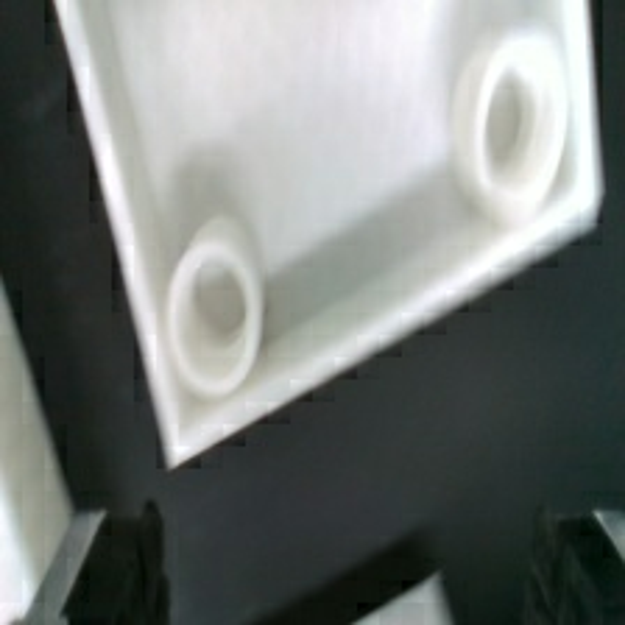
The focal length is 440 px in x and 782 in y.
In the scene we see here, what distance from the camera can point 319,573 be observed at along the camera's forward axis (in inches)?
8.12

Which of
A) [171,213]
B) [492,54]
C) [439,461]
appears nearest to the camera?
[492,54]

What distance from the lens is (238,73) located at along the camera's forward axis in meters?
0.168

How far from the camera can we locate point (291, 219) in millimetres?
177

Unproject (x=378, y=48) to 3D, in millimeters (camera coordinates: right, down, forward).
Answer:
(24, -56, 170)

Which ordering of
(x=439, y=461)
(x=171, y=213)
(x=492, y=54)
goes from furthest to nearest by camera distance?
(x=439, y=461) > (x=171, y=213) > (x=492, y=54)

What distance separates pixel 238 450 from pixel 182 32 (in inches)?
3.89

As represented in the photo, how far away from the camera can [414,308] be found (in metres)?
0.156

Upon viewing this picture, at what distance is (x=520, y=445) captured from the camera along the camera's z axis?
0.664 feet

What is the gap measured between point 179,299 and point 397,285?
0.261ft

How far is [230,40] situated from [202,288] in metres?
0.056

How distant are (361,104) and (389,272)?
0.039 meters

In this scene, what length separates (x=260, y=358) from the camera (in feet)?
0.569

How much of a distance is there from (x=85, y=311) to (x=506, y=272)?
175 millimetres

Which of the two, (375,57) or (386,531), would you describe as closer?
(375,57)

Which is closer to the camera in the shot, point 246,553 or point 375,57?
point 375,57

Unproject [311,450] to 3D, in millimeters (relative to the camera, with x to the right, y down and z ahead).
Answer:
(-3, 36, 196)

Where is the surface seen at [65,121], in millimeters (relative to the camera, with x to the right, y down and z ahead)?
(-96, -40, 168)

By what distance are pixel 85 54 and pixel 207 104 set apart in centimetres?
4.3

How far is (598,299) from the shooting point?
194 mm

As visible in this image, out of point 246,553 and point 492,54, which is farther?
point 246,553

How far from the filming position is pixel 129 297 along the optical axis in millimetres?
180

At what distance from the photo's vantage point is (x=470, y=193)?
0.560 feet
